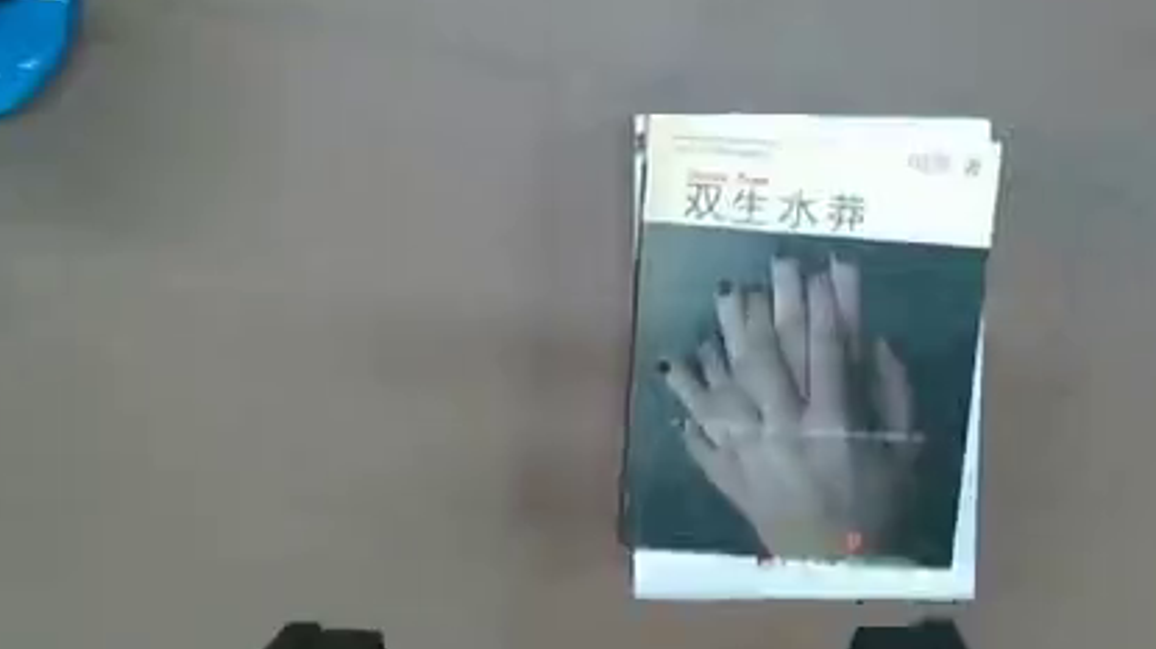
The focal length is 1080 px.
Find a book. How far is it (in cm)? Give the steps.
Position in the image: (811, 249)
Opposite edges: (801, 597), (818, 118)
Size in pixels = √((818 - 801)² + (597 - 118)²) = 479 px
Real size ≈ 23.5 cm
Depth = focal length × real size / size in pixels = 1080 × 23.5 / 479 = 53.0 cm
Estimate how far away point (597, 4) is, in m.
0.548
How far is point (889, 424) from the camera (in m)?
0.526
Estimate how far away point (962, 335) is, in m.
0.521
